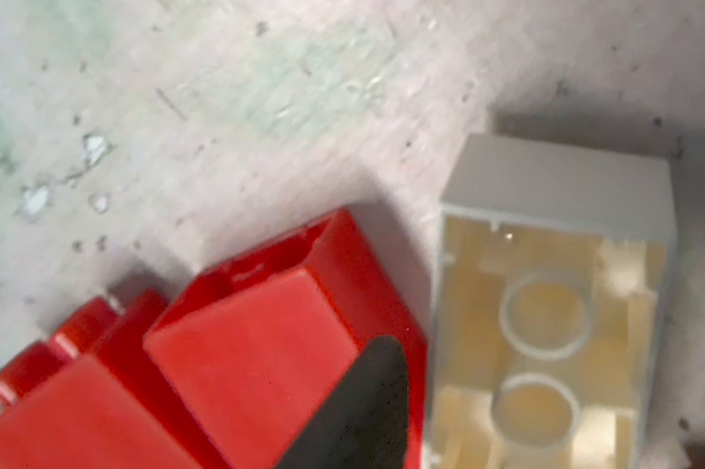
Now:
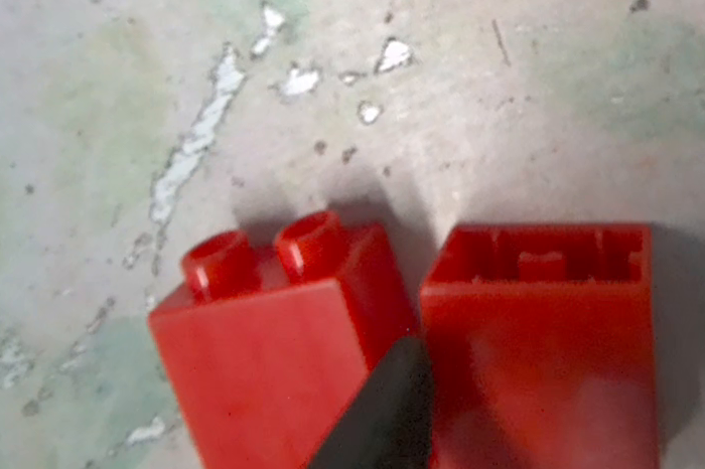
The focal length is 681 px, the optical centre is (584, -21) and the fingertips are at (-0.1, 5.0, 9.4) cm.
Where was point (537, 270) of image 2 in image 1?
[249, 282]
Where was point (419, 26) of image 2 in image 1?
[102, 117]
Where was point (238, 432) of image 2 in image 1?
out of view
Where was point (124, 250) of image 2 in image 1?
out of view
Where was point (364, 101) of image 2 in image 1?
[91, 195]
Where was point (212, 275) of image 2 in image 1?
[14, 387]
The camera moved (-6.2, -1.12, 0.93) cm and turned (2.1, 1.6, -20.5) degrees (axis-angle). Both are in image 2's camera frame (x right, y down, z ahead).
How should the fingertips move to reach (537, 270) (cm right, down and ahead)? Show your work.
Match in image 1: (249, 282)
Lens distortion: small
Without the rotation = (249, 282) rotated by (-2.1, -1.6, 20.5) degrees = (128, 172)
Disparity in x = 128 - 537 = -409 px
Pixels from centre = 128 - 584 = -456 px
Depth = (focal length · move right - pixels from centre · move ahead) / disparity = (681 · (-6.2) - (-456) · 0.93) / (-409) = (-4222.2 - (-424.08)) / (-409) = -3798.12 / (-409) = 9.3 cm
Right of the camera ≈ -0.7 cm
Down from the camera ≈ 3.7 cm
Offset = (right, down, depth) - fingertips = (-0.7, 3.7, 9.3) - (-0.1, 5.0, 9.4) = (-0.6, -1.3, -0.1) cm
Is that point where the fingertips would close? maybe
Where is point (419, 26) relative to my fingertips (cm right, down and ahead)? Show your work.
Match in image 1: (102, 117)
Lens distortion: small
Without the rotation = (102, 117) rotated by (-2.1, -1.6, 20.5) degrees = (49, -40)
Disparity in x = 49 - 419 = -370 px
Pixels from centre = 49 - 584 = -535 px
Depth = (focal length · move right - pixels from centre · move ahead) / disparity = (681 · (-6.2) - (-535) · 0.93) / (-370) = (-4222.2 - (-497.55)) / (-370) = -3724.65 / (-370) = 10.1 cm
Right of the camera = (x - centre x) · depth / focal length = (419 - 584) · 10.1 / 681 = -2.4 cm
Down from the camera = (y - centre y) · depth / focal length = (26 - (-21)) · 10.1 / 681 = 0.7 cm
Offset = (right, down, depth) - fingertips = (-2.4, 0.7, 10.1) - (-0.1, 5.0, 9.4) = (-2.3, -4.3, 0.7) cm
Is that point where the fingertips would close? no
